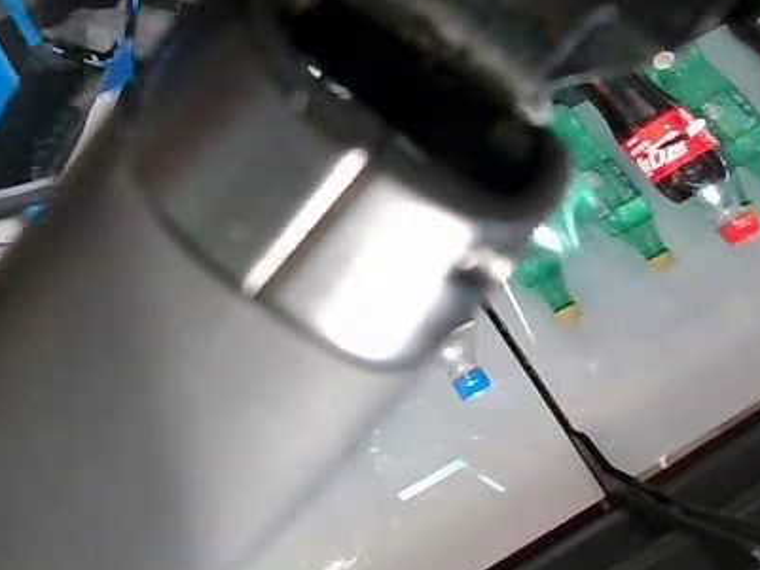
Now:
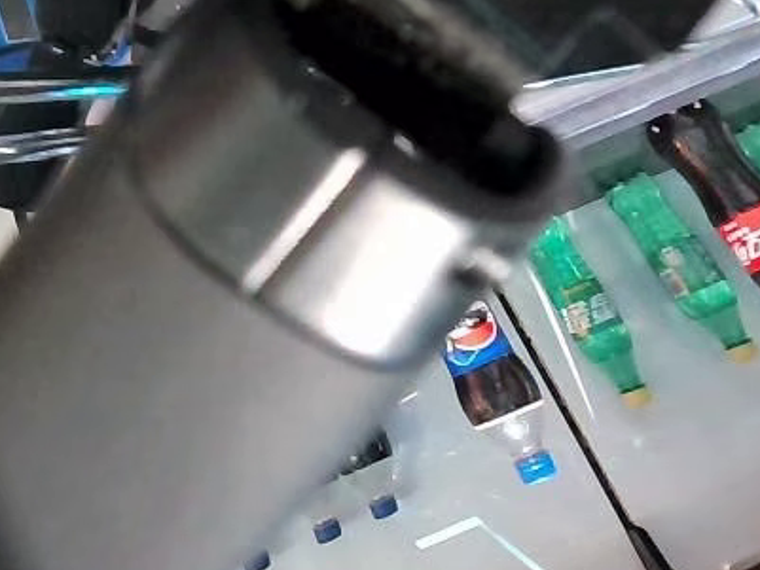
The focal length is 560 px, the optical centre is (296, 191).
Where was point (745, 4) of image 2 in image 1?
out of view
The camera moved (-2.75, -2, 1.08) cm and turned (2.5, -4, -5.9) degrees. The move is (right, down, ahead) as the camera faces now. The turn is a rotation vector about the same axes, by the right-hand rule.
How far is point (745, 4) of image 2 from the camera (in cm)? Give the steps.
In image 1: out of view, so can't triangulate
Depth by eye ≈ 48.2 cm
